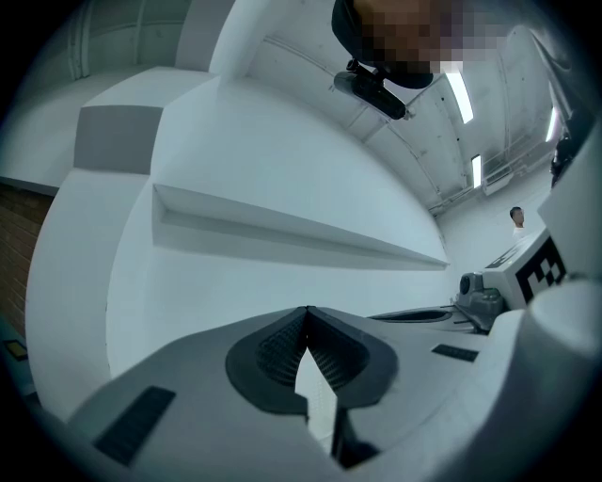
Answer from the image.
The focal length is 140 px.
[request] From the camera, how far is point 320,313 (inches)?
[reply] 3.5 in
[request] From the camera, how far is point 344,352 (inches)?
[reply] 2.4 in
[request] From the camera, how far is point 328,333 (inches)?
[reply] 2.9 in
